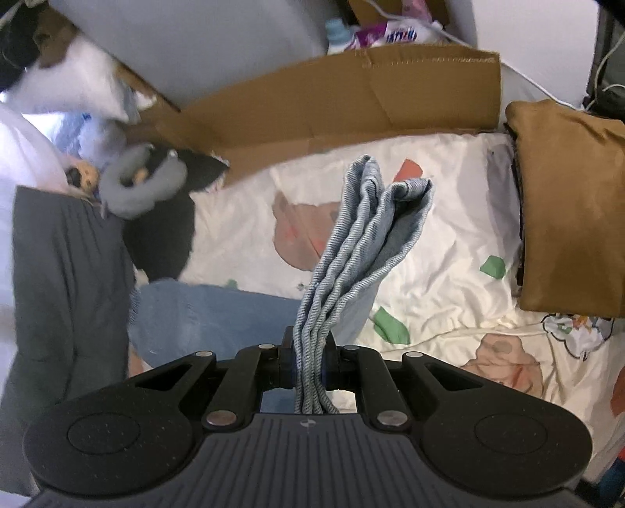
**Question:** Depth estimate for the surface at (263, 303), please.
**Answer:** It's about 22.9 in away.

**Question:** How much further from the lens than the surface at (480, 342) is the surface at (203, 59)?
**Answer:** By about 5.3 in.

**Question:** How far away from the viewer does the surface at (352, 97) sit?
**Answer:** Depth: 20.8 in.

